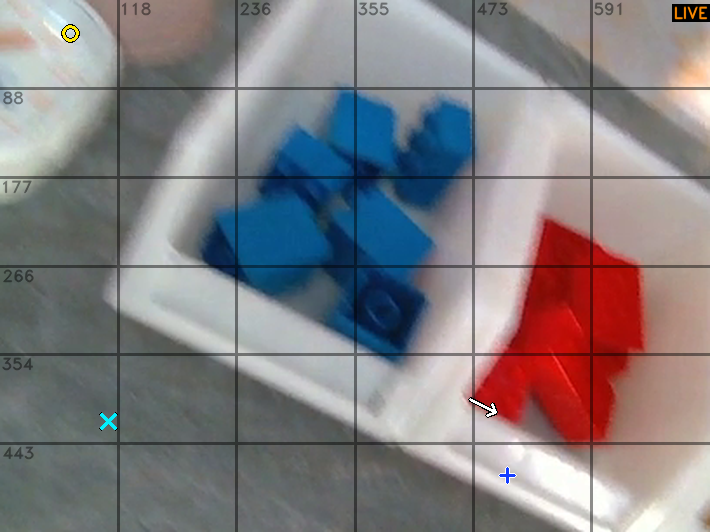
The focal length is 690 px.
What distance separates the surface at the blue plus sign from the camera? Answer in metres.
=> 0.267
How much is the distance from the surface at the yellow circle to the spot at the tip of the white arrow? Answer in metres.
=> 0.229
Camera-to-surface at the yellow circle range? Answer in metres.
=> 0.288
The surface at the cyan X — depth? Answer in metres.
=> 0.255
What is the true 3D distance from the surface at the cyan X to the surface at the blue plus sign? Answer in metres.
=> 0.155
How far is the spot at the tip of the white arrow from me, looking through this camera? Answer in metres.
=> 0.271
